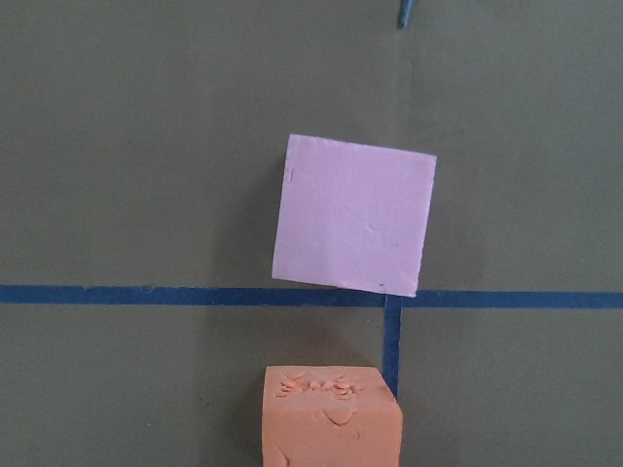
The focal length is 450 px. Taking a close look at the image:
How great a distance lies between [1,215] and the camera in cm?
23.4

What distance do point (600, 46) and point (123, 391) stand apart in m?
0.33

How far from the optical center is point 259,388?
251 millimetres

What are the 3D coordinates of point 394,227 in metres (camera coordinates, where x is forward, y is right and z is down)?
(0.190, 0.035, -0.003)

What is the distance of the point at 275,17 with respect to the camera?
0.774 ft

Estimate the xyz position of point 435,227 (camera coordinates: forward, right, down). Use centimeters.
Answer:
(25.2, 6.9, -0.5)

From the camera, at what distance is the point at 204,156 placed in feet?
0.79

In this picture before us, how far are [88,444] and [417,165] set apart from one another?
0.23 metres

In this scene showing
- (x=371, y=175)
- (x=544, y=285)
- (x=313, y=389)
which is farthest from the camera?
(x=544, y=285)

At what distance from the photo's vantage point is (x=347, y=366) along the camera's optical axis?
0.25 meters

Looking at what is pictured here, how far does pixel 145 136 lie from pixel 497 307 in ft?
0.71

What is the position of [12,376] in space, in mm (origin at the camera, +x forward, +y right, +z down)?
(241, -160, 75)

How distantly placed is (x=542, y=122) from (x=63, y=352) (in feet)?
0.95

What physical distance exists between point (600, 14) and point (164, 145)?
0.25 m

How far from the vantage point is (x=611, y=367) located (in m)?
0.27

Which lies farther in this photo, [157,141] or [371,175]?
[157,141]

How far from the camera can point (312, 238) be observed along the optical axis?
0.617 feet

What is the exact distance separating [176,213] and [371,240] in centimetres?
11.0

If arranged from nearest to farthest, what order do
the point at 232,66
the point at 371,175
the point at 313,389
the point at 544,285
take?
the point at 371,175, the point at 313,389, the point at 232,66, the point at 544,285

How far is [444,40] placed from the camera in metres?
0.24

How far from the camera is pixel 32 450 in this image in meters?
0.24

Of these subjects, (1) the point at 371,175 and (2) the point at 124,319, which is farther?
(2) the point at 124,319

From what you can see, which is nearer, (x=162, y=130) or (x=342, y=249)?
(x=342, y=249)
